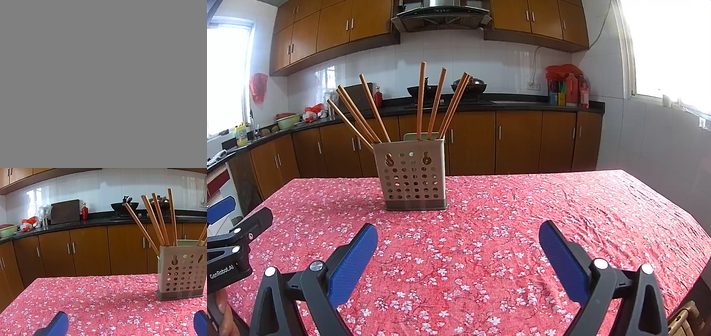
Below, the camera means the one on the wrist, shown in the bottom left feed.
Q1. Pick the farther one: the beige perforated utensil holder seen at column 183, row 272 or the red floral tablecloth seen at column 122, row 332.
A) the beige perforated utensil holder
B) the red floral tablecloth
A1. A) the beige perforated utensil holder

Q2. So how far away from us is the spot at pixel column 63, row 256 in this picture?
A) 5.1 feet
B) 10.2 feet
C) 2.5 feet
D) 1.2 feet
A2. A) 5.1 feet

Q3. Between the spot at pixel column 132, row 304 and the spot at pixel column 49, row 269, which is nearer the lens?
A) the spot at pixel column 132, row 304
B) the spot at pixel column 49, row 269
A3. A) the spot at pixel column 132, row 304

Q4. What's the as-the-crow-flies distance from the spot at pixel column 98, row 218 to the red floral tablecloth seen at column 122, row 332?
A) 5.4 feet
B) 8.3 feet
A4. A) 5.4 feet

